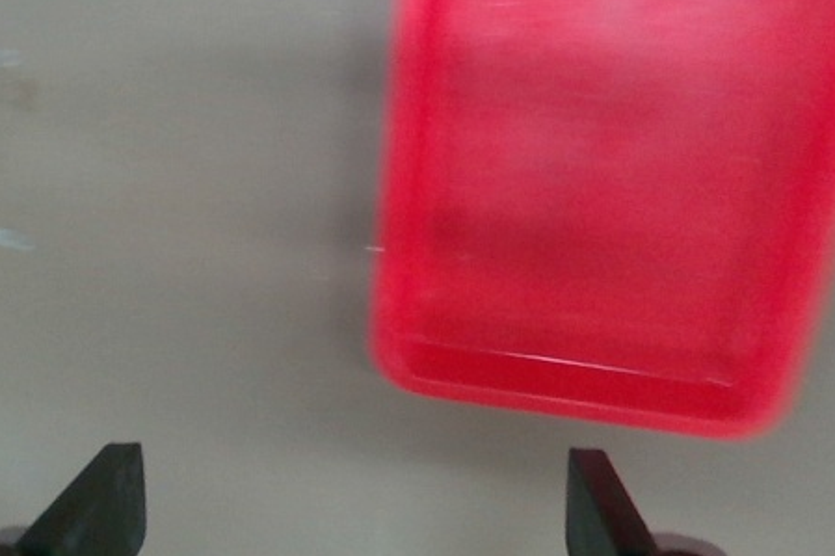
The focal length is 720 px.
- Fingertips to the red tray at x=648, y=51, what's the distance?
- 32.9cm
